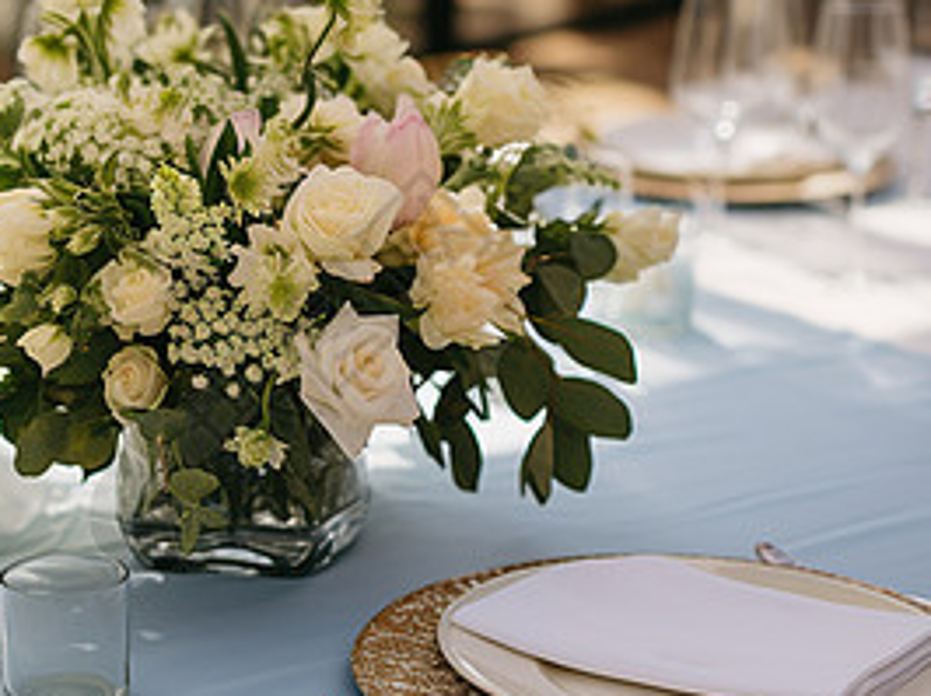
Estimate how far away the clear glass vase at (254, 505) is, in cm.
133.1
